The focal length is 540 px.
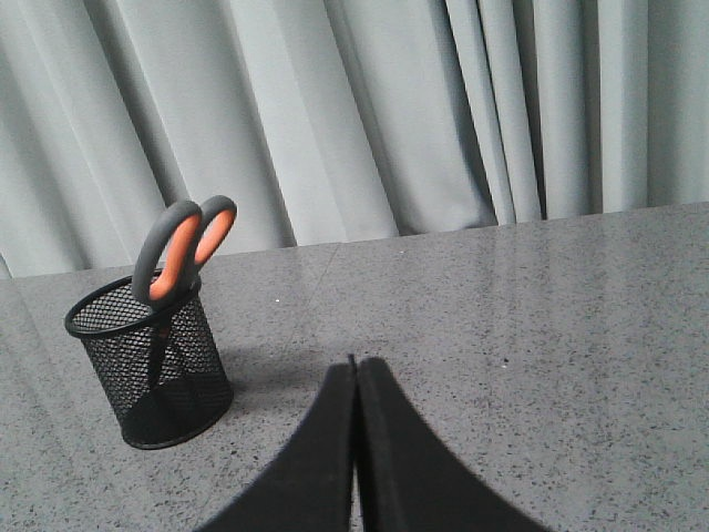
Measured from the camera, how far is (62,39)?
0.594 m

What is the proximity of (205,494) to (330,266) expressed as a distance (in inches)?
11.79

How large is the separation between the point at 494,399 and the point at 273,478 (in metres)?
0.300

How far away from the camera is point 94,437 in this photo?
1.298ft

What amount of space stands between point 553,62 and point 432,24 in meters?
0.125

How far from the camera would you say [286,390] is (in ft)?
1.312

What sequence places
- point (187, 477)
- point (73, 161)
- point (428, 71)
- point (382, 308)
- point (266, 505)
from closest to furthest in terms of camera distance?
point (266, 505) → point (187, 477) → point (382, 308) → point (428, 71) → point (73, 161)

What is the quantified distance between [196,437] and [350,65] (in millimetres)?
406

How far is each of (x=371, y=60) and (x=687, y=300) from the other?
1.255ft

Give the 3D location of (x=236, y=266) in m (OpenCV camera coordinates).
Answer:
(-0.144, 0.014, 0.639)

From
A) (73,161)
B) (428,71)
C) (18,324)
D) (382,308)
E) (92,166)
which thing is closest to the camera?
(382,308)

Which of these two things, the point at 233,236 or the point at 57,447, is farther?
the point at 233,236

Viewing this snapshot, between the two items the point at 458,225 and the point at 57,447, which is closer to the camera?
the point at 57,447

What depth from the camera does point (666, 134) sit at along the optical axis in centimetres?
57.3

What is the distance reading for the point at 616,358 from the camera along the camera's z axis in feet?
1.182

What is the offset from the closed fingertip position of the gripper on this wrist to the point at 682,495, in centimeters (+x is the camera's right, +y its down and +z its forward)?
(15.4, 8.3, 14.3)

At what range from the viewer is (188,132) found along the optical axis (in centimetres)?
62.0

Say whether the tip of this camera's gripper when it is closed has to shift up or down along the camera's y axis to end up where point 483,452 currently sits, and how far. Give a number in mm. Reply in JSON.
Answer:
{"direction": "down", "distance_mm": 81}

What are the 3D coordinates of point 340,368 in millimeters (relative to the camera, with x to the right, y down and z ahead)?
(-4, 23, 108)

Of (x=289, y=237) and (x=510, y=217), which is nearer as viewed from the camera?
(x=510, y=217)

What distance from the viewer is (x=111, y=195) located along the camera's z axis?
669 millimetres

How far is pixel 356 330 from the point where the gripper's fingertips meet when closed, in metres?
0.342

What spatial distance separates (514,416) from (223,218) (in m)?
0.218

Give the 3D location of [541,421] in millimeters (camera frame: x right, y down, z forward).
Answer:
(108, 99, 323)

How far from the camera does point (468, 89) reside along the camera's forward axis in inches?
22.36

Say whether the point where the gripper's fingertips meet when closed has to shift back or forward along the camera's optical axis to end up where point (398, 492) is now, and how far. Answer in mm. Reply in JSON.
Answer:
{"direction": "back", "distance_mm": 50}

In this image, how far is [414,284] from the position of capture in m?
0.512
